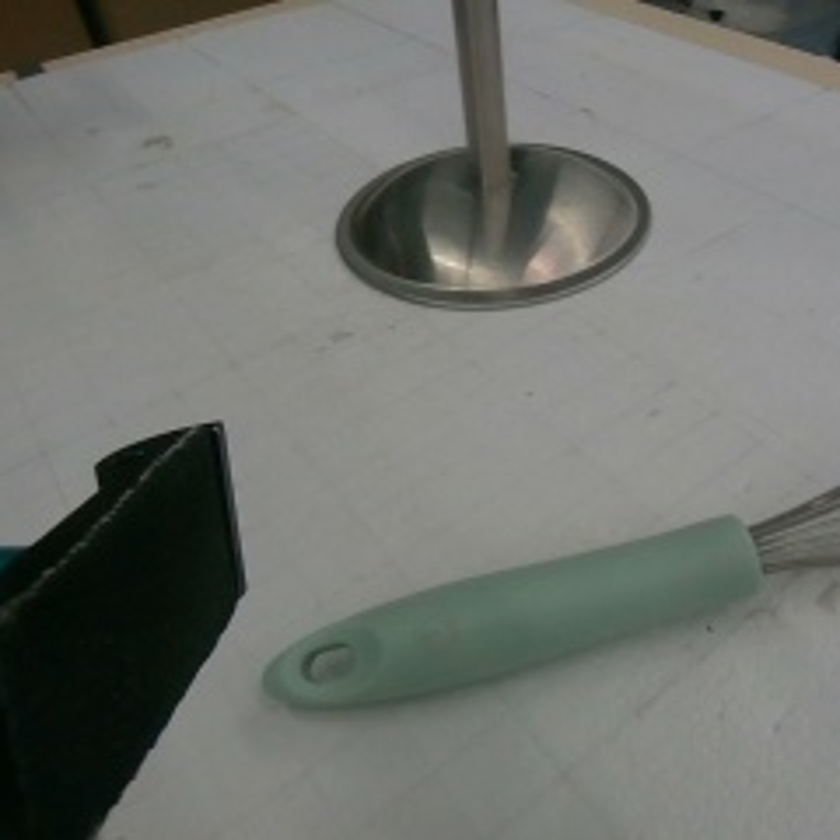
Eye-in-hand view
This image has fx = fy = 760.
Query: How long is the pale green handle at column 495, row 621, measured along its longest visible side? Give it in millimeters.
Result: 124mm.
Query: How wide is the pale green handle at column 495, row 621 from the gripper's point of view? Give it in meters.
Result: 0.024m.
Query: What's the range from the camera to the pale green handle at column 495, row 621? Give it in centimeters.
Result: 18.4cm.
